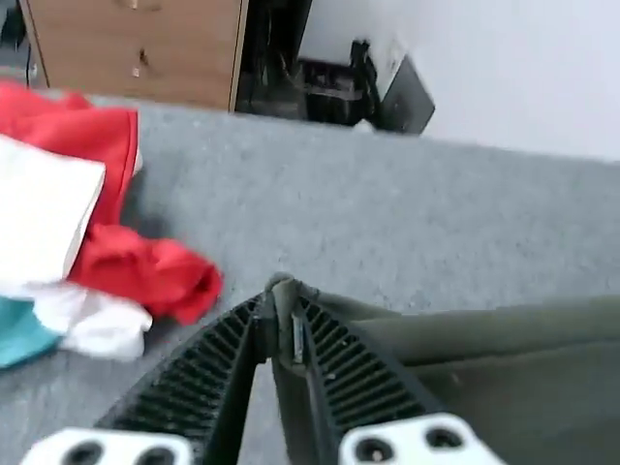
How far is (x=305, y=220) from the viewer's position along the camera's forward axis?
1.595ft

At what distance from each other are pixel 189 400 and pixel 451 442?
4.9cm

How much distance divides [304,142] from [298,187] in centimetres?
8.0

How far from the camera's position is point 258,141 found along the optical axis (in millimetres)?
556

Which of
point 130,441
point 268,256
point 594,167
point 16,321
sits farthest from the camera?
point 594,167

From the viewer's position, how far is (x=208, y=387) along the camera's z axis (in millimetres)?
90

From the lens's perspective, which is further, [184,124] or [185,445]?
[184,124]

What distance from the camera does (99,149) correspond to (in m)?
0.370

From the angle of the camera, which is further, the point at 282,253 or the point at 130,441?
the point at 282,253

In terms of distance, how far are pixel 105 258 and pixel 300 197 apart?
0.245 metres

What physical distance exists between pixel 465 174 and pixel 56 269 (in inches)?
18.82

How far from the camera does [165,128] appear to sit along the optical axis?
21.56 inches

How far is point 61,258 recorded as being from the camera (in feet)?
0.989

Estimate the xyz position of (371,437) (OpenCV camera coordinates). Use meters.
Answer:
(0.012, 0.035, 0.073)

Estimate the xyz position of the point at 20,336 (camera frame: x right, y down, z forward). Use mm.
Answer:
(-207, 82, 330)

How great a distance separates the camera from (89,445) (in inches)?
2.77

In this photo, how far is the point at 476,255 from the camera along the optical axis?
49.7 centimetres
